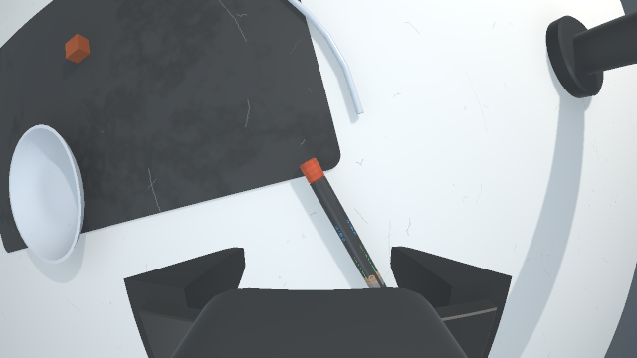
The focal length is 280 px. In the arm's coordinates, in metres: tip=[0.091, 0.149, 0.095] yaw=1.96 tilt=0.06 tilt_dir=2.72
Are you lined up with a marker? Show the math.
Marker: pixel (341, 223)
Going straight down, the gripper lands at: (312, 223)
Error right in the image ≈ 0.018 m
Error up in the image ≈ 0.004 m
Image right, in the arm's axes = (cos(yaw), sin(yaw)) = (cos(1.96), sin(1.96)) = (-0.379, 0.925)
Image up, in the arm's axes = (-sin(yaw), cos(yaw)) = (-0.925, -0.379)
Move = error right × image right + error up × image up = 0.018 × (-0.379, 0.925) + 0.004 × (-0.925, -0.379) = (-0.011, 0.015) m
New position = tip + move = (0.091, 0.149) + (-0.011, 0.015) = (0.080, 0.164) m
Length of the move = √((-0.011)² + 0.015²) = 0.019 m
Lined up (within 0.02 m)? 0.019 < 0.02, so yes
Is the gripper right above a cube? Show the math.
Cube: pixel (77, 48)
Going straight down, the gripper lands at: (312, 223)
Error right in the image ≈ -0.200 m
Error up in the image ≈ 0.146 m
Image right, in the arm's axes = (cos(yaw), sin(yaw)) = (cos(1.96), sin(1.96)) = (-0.379, 0.925)
Image up, in the arm's axes = (-sin(yaw), cos(yaw)) = (-0.925, -0.379)
Move = error right × image right + error up × image up = -0.200 × (-0.379, 0.925) + 0.146 × (-0.925, -0.379) = (-0.059, -0.240) m
New position = tip + move = (0.091, 0.149) + (-0.059, -0.240) = (0.032, -0.091) m
Length of the move = √((-0.059)² + (-0.240)²) = 0.247 m
Lined up (within 0.02 m)? 0.247 ≥ 0.02, so no
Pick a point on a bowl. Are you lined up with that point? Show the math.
Bowl: pixel (46, 194)
Going straight down, the gripper lands at: (312, 223)
Error right in the image ≈ -0.252 m
Error up in the image ≈ 0.021 m
Image right, in the arm's axes = (cos(yaw), sin(yaw)) = (cos(1.96), sin(1.96)) = (-0.379, 0.925)
Image up, in the arm's axes = (-sin(yaw), cos(yaw)) = (-0.925, -0.379)
Move = error right × image right + error up × image up = -0.252 × (-0.379, 0.925) + 0.021 × (-0.925, -0.379) = (0.076, -0.241) m
New position = tip + move = (0.091, 0.149) + (0.076, -0.241) = (0.167, -0.092) m
Length of the move = √(0.076² + (-0.241)²) = 0.253 m
Lined up (within 0.02 m)? 0.253 ≥ 0.02, so no
